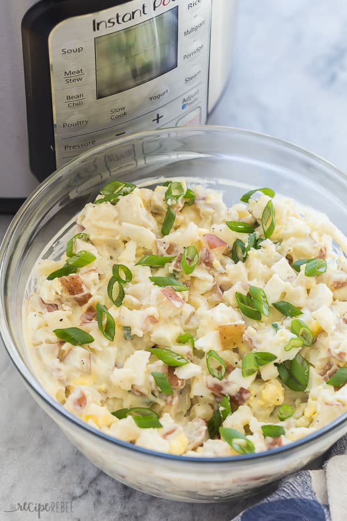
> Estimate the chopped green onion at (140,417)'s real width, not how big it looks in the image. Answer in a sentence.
The chopped green onion at (140,417) has a width of 0.5 in.
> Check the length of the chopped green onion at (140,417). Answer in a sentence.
Judging from the image, the chopped green onion at (140,417) is about 1.3 in long.
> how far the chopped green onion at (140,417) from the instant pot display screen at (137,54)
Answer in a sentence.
The instant pot display screen at (137,54) lies at a distance from the chopped green onion at (140,417) of about 9.7 in.
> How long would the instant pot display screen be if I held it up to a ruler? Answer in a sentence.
Along its longest axis, the instant pot display screen measures 2.6 in.
